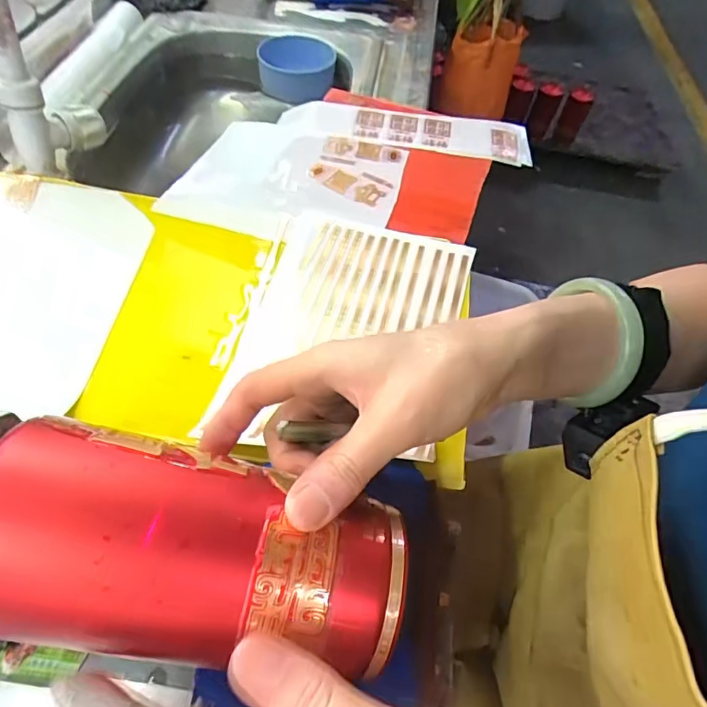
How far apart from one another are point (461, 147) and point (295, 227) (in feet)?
0.804

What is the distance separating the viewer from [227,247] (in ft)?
1.465

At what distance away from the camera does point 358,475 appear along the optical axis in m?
0.201

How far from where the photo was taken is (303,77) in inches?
27.62

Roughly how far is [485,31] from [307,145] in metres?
0.781

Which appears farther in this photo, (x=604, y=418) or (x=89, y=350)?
(x=89, y=350)

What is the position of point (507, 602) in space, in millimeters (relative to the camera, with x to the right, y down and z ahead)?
(119, 193, 384)

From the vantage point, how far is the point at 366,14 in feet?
2.721

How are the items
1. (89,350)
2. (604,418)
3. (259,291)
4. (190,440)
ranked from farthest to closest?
(89,350) → (259,291) → (190,440) → (604,418)

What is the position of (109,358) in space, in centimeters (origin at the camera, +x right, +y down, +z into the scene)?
(-18.4, 0.4, 37.4)

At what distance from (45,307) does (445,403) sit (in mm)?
417

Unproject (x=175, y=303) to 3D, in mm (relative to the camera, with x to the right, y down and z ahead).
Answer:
(-146, -41, 407)

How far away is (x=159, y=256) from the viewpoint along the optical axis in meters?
0.436

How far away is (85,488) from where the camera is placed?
19.4 cm

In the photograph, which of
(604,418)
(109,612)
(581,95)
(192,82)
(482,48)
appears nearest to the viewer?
(109,612)

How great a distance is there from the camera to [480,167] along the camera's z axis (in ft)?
1.850

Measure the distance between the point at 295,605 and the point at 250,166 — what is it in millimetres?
457

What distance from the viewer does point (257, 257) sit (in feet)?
1.458

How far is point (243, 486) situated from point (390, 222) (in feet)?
1.106

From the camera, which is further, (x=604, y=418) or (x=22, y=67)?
(x=22, y=67)

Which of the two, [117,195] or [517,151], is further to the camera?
[517,151]

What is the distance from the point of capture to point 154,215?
1.528 ft

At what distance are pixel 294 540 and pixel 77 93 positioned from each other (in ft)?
2.152
